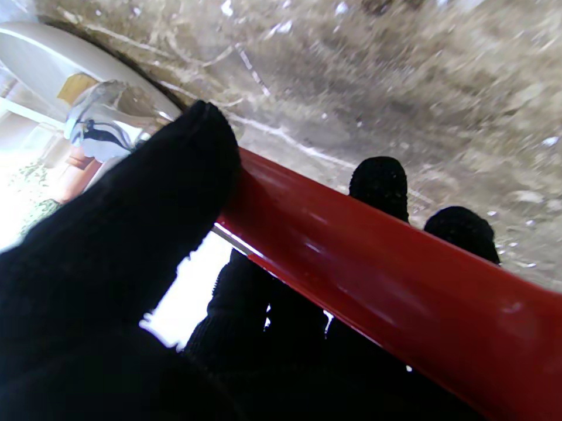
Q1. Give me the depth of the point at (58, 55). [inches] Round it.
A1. 9

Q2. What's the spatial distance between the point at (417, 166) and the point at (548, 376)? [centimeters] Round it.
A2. 18

